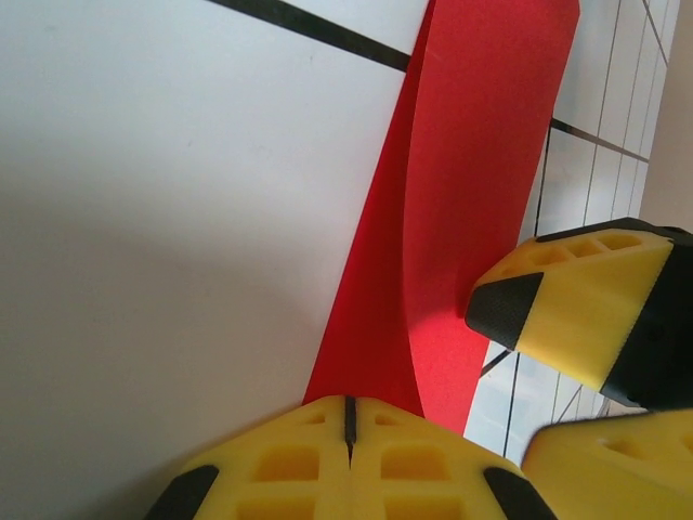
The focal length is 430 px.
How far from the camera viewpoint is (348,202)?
89mm

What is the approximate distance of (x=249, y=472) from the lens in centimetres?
6.4

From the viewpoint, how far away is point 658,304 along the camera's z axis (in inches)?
5.20

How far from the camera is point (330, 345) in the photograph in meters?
0.092

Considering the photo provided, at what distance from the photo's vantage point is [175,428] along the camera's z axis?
0.217 feet

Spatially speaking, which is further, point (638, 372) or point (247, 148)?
point (638, 372)

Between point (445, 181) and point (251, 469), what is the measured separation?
0.277 ft

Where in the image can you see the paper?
[455, 184]

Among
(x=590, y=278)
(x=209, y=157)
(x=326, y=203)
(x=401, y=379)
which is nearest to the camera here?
(x=209, y=157)

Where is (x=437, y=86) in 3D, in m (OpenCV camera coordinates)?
(0.023, -0.044, 0.106)

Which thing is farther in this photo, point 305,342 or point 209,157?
point 305,342

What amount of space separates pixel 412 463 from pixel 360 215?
49mm

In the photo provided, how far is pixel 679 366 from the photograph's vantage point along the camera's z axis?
0.140 meters

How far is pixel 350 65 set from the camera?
8.2cm

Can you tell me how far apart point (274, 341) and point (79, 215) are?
0.040 metres

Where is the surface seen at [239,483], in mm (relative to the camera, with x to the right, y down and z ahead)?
(-15, 32, 61)

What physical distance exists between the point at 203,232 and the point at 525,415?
23.0cm

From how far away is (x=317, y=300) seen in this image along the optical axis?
0.087 meters
